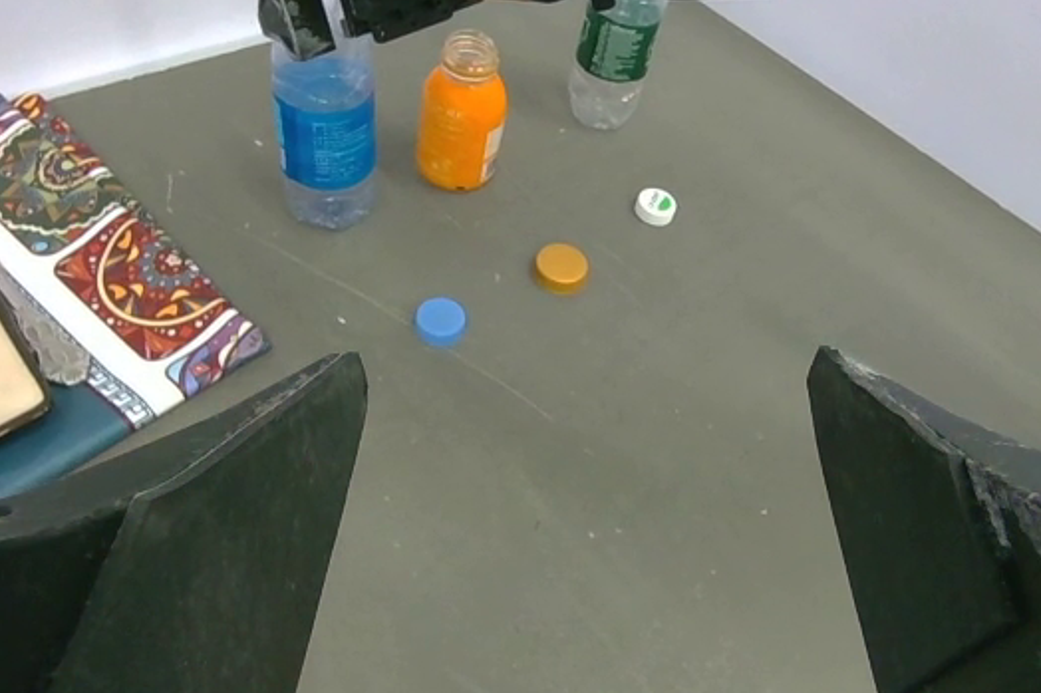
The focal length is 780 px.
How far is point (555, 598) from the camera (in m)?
0.418
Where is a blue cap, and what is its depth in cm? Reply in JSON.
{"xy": [442, 318], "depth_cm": 51.4}
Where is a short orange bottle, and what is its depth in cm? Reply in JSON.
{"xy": [463, 96], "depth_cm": 55.0}
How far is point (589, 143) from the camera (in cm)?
68.4
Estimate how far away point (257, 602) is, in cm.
10.3
